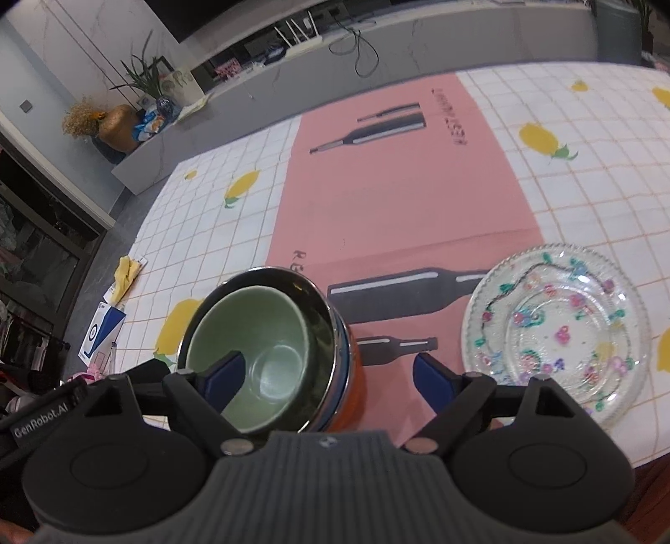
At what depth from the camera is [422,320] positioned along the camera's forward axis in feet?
0.807

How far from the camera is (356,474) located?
48 millimetres

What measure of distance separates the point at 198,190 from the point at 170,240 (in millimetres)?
116

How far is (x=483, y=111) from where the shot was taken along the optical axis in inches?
13.38

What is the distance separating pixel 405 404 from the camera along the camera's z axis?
218 mm

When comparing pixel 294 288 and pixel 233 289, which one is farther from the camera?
pixel 233 289

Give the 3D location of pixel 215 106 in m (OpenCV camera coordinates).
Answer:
(-0.606, -0.934, 1.396)

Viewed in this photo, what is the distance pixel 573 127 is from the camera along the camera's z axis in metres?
0.266

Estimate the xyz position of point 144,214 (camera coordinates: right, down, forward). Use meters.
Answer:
(-1.175, -0.430, 1.707)

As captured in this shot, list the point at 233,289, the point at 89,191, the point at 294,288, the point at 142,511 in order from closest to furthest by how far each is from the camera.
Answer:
the point at 142,511 → the point at 294,288 → the point at 233,289 → the point at 89,191

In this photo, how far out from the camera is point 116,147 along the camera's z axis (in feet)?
5.258

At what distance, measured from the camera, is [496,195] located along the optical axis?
27.2 centimetres

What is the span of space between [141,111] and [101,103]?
0.375 m

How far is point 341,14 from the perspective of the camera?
43.89 inches

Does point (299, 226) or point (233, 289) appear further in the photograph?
point (299, 226)

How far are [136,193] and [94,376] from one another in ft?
6.986

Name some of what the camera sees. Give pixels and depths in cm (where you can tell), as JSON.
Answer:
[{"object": "glass plate", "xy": [556, 331]}, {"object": "orange", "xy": [358, 368]}, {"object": "shiny metal bowl", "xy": [323, 309], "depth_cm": 17.8}]

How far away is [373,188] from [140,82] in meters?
1.849
